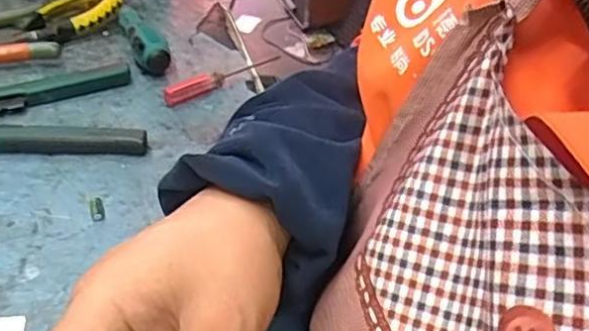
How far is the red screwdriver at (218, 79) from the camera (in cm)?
53.7
